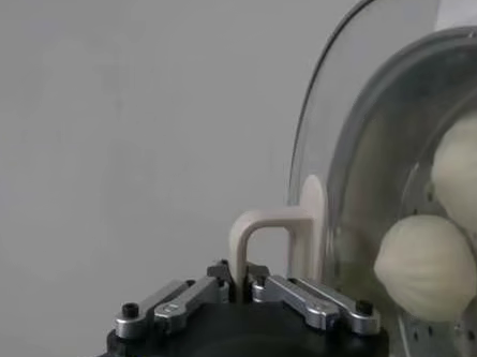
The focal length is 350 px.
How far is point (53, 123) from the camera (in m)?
0.498
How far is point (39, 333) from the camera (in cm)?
54.0
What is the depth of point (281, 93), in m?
0.492
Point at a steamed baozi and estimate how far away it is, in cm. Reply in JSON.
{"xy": [426, 267], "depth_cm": 24.1}
